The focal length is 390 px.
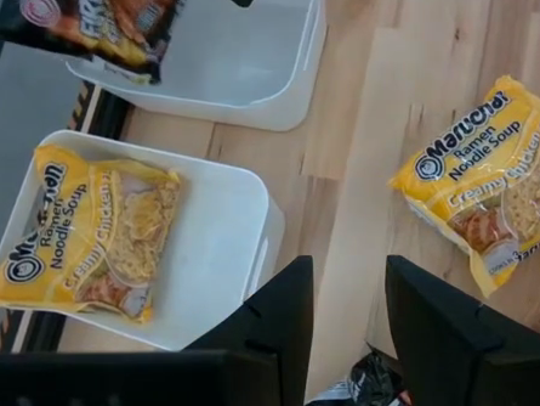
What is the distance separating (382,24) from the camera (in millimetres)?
353

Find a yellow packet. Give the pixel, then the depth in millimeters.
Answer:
(84,231), 313 millimeters

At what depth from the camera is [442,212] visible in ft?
0.913

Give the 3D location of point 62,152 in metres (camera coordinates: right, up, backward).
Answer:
(-0.157, 0.038, -0.317)

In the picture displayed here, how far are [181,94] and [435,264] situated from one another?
0.283m

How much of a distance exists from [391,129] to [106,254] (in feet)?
0.836

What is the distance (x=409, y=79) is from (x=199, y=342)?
33.2 centimetres

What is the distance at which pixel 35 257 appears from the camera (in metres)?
0.304

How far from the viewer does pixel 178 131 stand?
38.9cm

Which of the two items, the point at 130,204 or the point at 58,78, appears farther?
the point at 58,78

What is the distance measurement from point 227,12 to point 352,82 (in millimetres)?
149

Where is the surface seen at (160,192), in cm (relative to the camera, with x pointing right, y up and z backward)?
(-9.0, 0.9, -33.9)

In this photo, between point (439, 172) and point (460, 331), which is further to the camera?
point (439, 172)

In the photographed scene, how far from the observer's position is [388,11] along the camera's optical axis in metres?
0.354

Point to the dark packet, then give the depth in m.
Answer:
(359,394), 0.241 m

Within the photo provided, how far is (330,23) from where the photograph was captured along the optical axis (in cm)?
36.9

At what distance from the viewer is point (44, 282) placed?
1.000 ft

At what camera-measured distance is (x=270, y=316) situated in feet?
0.229

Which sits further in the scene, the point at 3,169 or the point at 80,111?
the point at 3,169
